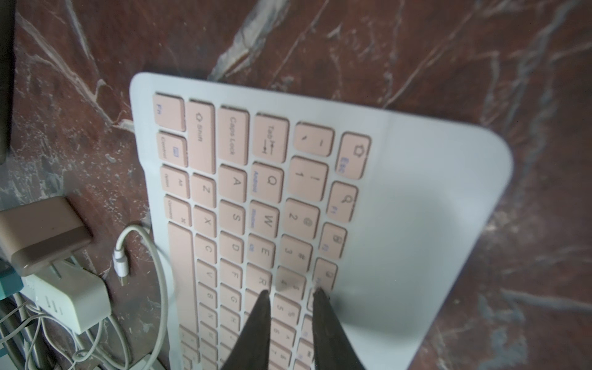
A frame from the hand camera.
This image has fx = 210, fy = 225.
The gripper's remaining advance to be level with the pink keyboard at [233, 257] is 0.7 in.
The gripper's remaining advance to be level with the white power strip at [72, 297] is 2.3 in.
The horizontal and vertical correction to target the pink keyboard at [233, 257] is 1.2 in to the left and 0.3 in up.
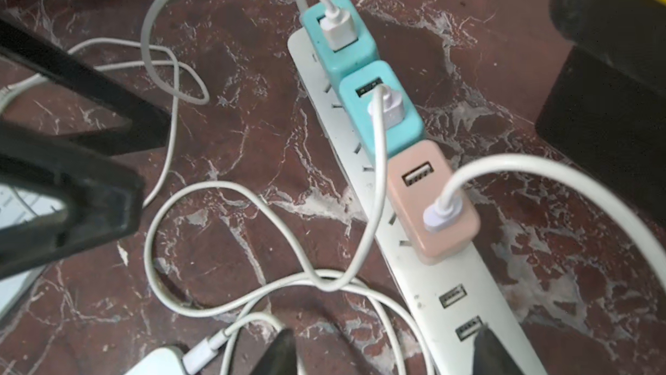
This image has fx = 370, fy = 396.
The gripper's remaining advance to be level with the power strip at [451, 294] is 2.4 in.
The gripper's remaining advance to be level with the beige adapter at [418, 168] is 2.5 in.
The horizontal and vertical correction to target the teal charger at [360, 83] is 0.4 in to the left and 1.4 in up.
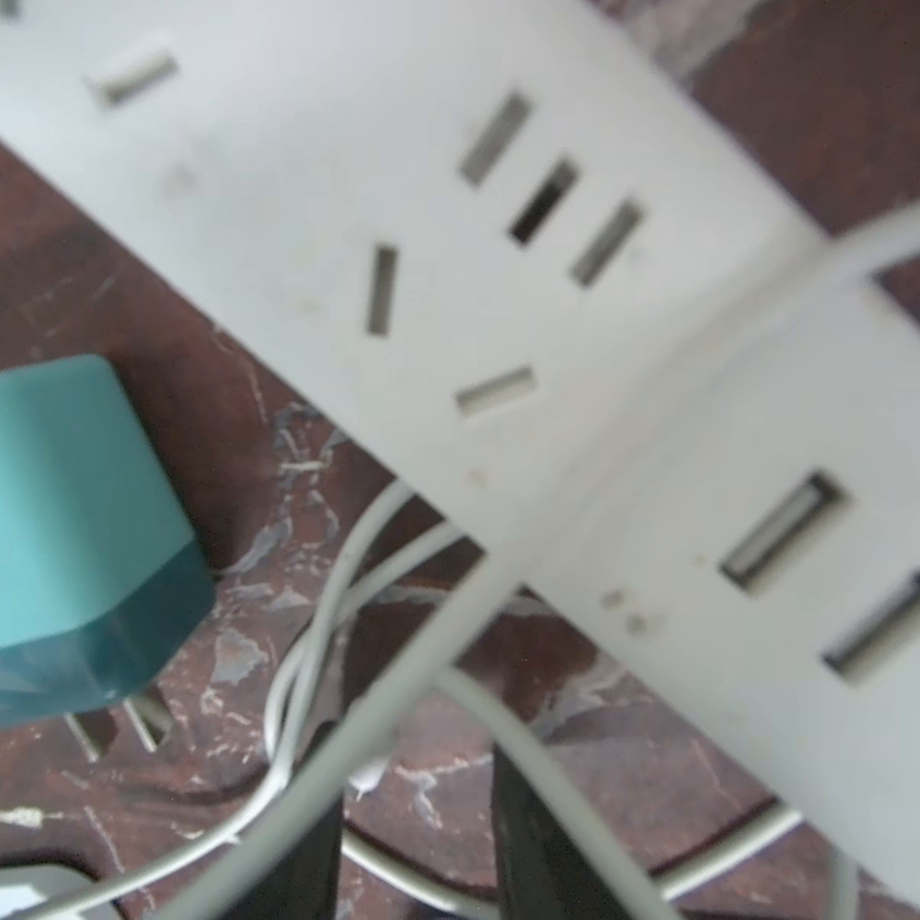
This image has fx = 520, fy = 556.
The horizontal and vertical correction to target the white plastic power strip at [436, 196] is 0.1 in to the right and 3.4 in up.
